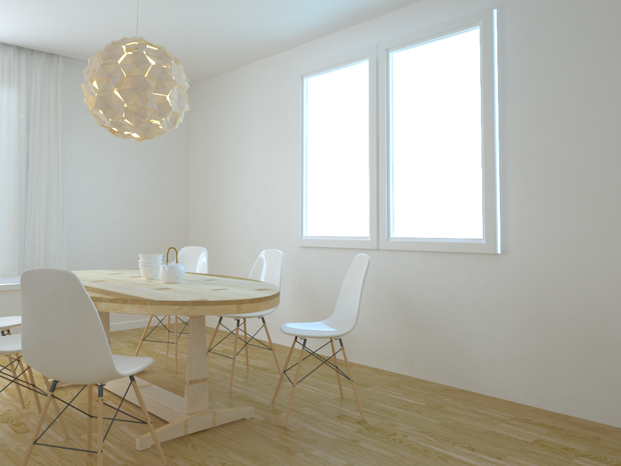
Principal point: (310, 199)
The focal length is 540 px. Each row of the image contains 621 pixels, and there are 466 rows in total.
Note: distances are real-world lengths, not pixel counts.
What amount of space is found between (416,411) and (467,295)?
2.79 feet

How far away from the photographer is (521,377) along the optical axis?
3247mm

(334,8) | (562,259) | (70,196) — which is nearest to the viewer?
(562,259)

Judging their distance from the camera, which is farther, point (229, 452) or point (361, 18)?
point (361, 18)

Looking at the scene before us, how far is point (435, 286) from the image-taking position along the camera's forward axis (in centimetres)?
371

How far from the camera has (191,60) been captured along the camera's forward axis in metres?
5.31

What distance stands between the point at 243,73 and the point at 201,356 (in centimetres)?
339

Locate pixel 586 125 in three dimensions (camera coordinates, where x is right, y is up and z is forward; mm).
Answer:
(1562, 414, 3035)

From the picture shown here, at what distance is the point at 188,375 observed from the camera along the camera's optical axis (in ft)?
9.08

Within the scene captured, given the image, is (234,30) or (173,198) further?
(173,198)

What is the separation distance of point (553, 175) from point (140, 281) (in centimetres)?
256

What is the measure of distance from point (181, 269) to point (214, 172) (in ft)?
8.89

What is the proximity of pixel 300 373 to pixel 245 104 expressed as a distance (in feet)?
9.03

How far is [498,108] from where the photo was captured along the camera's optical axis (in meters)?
3.43

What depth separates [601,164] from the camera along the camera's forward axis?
9.74 ft

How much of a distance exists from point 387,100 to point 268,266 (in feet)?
5.03

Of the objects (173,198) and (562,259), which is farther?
(173,198)

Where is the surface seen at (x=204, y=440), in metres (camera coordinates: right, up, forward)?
(-0.52, -1.20, 2.66)

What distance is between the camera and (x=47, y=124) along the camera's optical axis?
5.06m

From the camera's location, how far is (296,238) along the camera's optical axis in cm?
471

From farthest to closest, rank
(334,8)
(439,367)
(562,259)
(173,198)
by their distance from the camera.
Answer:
(173,198) > (334,8) > (439,367) > (562,259)

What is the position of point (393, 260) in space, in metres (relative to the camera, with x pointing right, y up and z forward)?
(0.62, -0.46, 3.99)

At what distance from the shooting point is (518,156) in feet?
10.9
